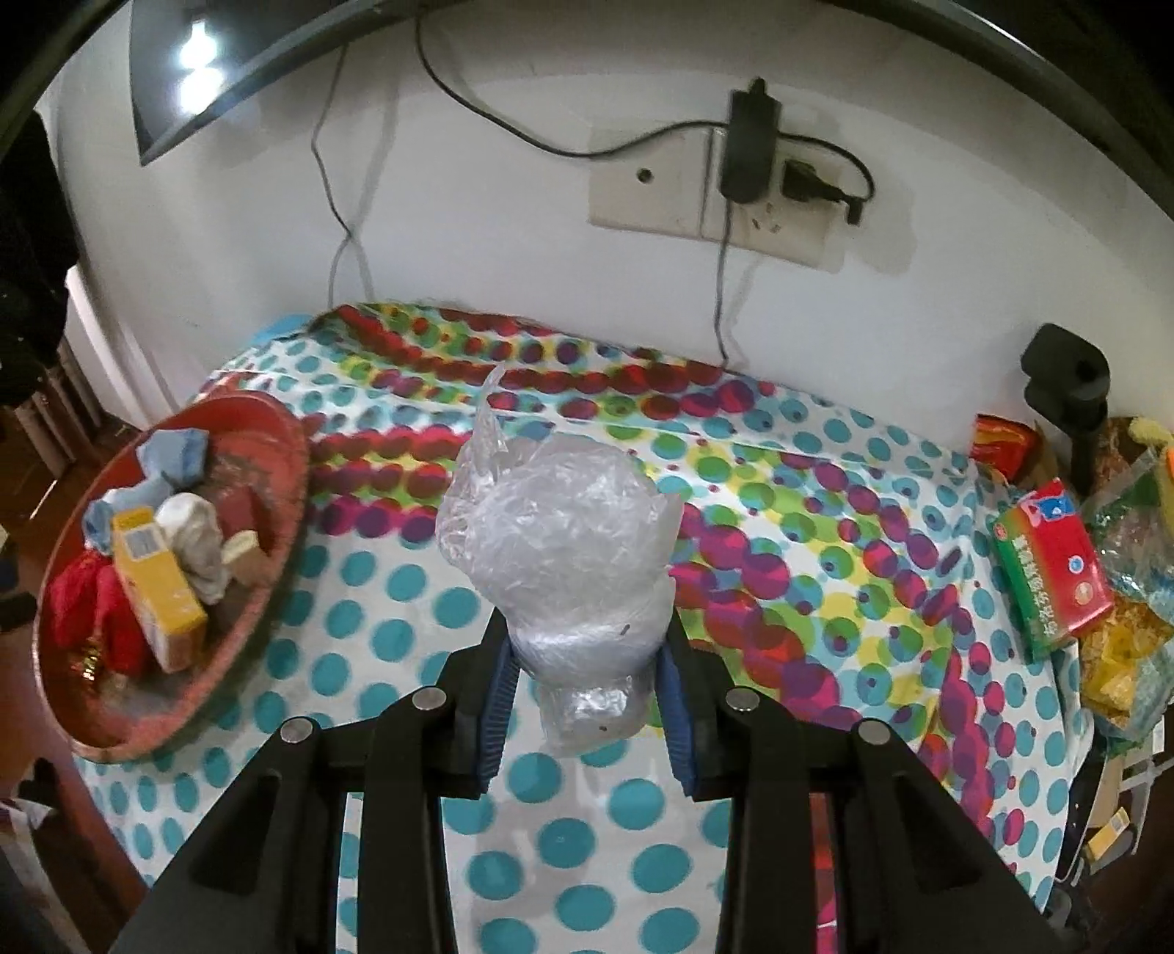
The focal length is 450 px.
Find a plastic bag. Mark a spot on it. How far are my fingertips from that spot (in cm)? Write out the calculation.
Where the fingertips would meet: pixel (589, 622), depth ≈ 12.9 cm
Plastic bag: pixel (556, 528), depth ≈ 9.6 cm
Ahead = object depth - fingertip depth = 9.6 - 12.9 = -3.3 cm
Right of the fingertips ≈ -0.7 cm
Down from the fingertips ≈ -3.0 cm
Total distance = √(ahead² + right² + down²) = √((-3.3)² + (-0.7)² + (-3.0)²) = 4.5 cm
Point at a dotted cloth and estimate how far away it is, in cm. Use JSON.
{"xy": [833, 568], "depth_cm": 23.8}
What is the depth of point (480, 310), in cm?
38.8
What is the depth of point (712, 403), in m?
0.334
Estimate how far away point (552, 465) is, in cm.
10.2
